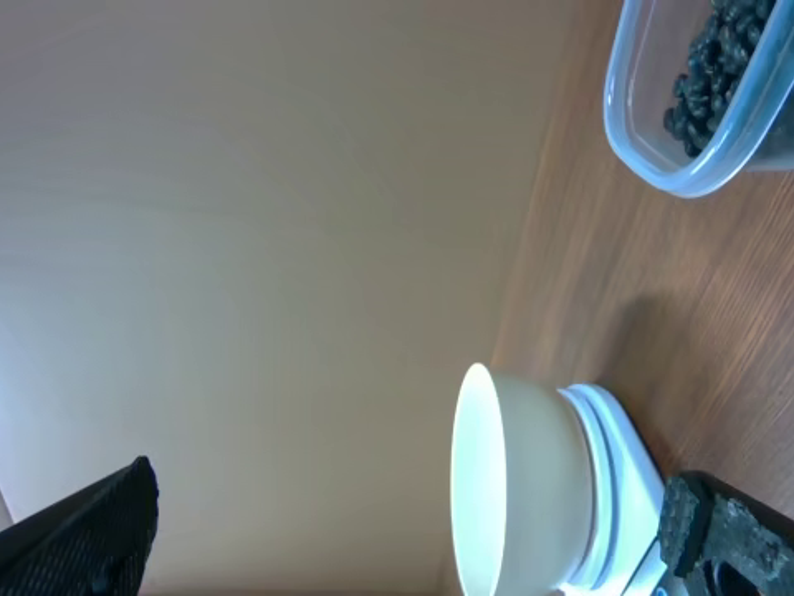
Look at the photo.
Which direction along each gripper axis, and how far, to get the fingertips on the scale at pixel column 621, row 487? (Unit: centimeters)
It's 12.5 cm to the right, 17.3 cm down and 18.1 cm forward.
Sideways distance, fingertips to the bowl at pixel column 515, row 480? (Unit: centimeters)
5.5 cm to the right, more or less.
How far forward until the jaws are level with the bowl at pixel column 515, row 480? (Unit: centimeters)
16.3 cm.
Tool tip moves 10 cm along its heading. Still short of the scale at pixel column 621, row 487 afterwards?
yes
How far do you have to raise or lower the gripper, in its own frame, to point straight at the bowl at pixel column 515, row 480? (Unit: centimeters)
For the arm to point straight at the bowl at pixel column 515, row 480, its up/down shift in the end effector's frame is 15.1 cm down.
